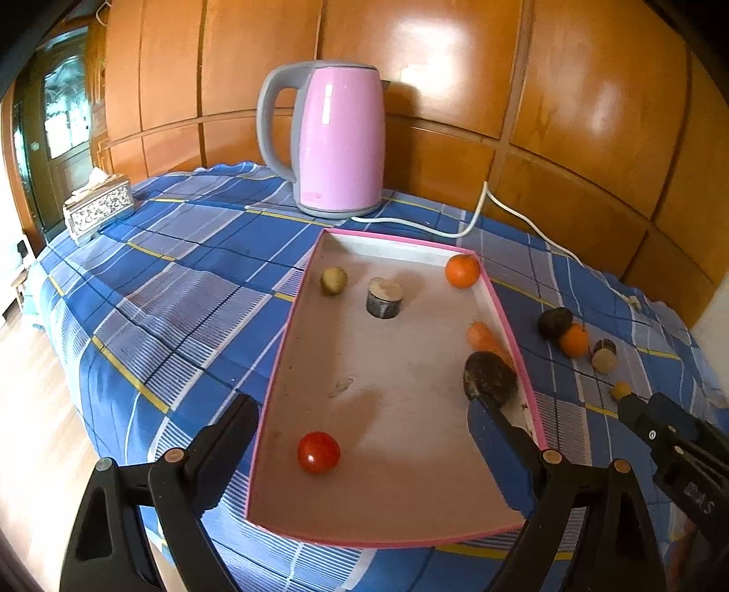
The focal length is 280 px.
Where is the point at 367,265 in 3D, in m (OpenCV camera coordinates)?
(0.006, -0.058, 0.314)

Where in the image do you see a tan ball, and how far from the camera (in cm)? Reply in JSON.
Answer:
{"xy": [334, 280], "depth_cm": 26.0}

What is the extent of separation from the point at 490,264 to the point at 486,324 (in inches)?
5.53

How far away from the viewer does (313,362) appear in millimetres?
215

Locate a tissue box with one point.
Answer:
(98, 210)

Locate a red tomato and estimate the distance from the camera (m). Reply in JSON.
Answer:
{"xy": [319, 452], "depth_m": 0.144}

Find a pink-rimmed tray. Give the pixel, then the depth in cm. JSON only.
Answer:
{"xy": [292, 328], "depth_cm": 21.1}

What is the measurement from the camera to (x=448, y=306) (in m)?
0.279

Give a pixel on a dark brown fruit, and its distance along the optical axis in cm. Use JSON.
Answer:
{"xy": [490, 378], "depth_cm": 18.7}

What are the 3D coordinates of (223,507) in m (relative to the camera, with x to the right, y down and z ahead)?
(-0.088, 0.122, 0.133)

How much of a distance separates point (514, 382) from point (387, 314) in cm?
12.6

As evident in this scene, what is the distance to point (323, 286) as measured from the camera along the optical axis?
0.265m

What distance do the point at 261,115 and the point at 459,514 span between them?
0.465 m

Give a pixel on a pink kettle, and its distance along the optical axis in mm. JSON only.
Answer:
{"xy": [337, 141], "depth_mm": 323}

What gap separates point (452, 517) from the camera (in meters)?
0.137

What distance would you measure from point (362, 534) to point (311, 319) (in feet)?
0.585

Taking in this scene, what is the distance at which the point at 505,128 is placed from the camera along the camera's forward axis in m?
0.371

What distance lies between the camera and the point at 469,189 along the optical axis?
474 millimetres

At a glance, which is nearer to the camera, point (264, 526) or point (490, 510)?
point (264, 526)

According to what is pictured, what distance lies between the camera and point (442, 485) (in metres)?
0.154

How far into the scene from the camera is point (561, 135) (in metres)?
0.325

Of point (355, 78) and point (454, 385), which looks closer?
point (454, 385)

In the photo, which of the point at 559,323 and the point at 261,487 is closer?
the point at 261,487
